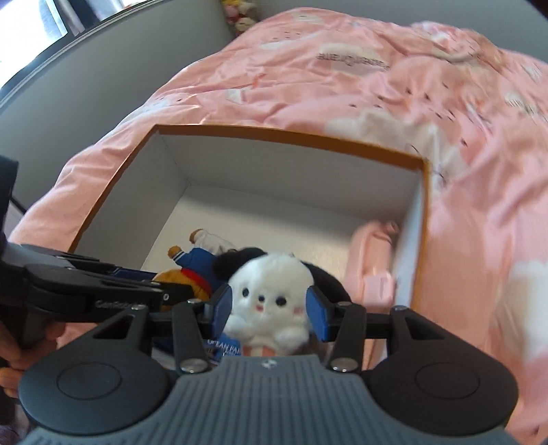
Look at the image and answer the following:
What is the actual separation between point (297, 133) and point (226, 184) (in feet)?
0.484

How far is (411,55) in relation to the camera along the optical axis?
44.8 cm

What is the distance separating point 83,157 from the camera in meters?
0.322

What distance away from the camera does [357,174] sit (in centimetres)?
22.5

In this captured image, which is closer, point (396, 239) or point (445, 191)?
point (396, 239)

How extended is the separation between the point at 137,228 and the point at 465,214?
1.364ft

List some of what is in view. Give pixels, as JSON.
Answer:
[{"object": "blue printed tag", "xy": [223, 349]}]

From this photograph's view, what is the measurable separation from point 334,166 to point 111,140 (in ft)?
1.204

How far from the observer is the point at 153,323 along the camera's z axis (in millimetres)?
84

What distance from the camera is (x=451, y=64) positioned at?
1.331ft

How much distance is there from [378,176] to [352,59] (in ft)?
1.447

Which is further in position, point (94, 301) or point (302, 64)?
point (302, 64)

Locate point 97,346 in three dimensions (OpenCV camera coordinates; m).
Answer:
(-0.047, 0.032, 0.053)

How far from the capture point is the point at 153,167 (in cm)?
29.0

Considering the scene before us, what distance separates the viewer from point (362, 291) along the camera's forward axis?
0.688ft

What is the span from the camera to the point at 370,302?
19.7 centimetres

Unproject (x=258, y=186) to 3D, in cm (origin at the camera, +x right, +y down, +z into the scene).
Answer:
(-1.4, -5.3, 31.0)

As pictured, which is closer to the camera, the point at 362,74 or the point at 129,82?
the point at 362,74
